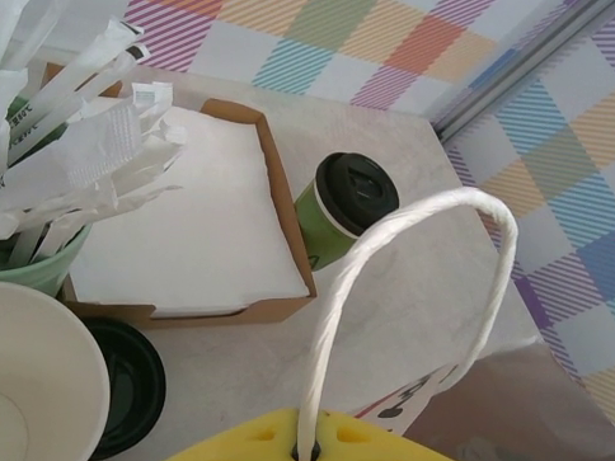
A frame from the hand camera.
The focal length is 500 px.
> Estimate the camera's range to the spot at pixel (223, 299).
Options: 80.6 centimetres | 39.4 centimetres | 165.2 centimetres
39.4 centimetres
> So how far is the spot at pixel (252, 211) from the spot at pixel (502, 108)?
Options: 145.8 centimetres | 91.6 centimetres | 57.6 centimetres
57.6 centimetres
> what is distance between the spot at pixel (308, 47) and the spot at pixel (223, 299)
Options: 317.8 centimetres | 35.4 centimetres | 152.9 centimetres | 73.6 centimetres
35.4 centimetres
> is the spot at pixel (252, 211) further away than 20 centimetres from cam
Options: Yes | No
Yes
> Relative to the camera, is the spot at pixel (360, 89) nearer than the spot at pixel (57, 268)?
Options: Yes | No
No
